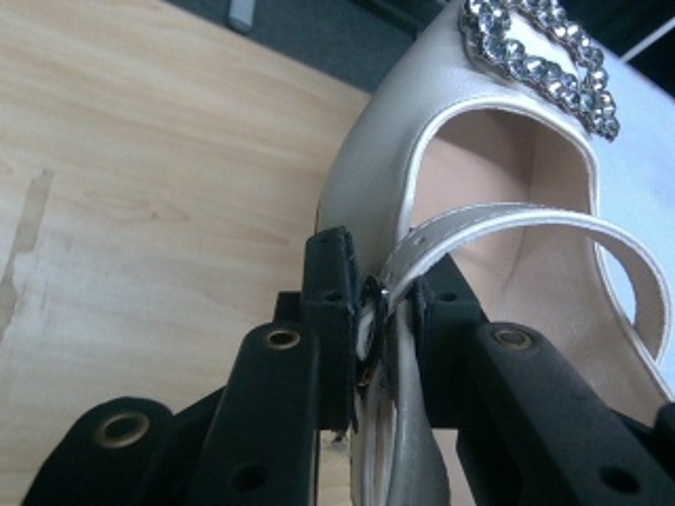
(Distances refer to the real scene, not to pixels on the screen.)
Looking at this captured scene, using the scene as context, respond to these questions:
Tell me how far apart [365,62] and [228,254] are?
1.48 meters

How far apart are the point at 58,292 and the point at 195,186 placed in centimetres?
11.0

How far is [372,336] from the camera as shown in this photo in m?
0.09

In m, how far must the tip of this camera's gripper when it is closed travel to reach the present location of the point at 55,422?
0.19

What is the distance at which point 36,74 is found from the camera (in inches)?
11.18

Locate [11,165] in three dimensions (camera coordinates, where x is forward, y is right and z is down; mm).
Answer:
(252, -184, -49)

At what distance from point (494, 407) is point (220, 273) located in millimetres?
249

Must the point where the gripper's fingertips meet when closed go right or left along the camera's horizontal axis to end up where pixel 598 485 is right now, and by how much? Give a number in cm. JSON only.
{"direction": "right", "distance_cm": 2.0}

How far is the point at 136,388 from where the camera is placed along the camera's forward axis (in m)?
0.24

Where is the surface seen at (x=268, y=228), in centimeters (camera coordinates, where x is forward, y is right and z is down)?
(32.8, -4.9, -1.7)

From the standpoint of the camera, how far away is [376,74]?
1.61m

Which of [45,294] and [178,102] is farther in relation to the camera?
[178,102]

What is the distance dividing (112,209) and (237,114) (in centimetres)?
13.2

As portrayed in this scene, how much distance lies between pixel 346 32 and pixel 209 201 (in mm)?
1524

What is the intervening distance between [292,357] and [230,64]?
1.199 ft

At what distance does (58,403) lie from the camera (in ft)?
0.71

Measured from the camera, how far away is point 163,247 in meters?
0.28

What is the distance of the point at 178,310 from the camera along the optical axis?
0.877 ft

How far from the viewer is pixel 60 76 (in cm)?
29.2

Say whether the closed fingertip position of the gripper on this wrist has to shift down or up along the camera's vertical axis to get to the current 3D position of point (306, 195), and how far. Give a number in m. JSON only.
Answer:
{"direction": "up", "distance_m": 0.053}

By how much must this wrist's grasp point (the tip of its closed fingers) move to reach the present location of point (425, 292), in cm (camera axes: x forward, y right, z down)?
(-2.9, 0.9, 0.0)

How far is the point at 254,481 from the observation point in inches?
2.00

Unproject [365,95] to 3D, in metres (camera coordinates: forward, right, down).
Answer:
(0.463, 0.029, -0.159)

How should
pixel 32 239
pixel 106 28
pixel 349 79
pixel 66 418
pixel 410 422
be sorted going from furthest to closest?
pixel 349 79 > pixel 106 28 > pixel 32 239 > pixel 66 418 > pixel 410 422

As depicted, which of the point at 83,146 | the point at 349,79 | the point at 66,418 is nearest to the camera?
the point at 66,418

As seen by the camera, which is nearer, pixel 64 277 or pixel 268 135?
pixel 64 277

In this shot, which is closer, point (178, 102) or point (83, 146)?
point (83, 146)
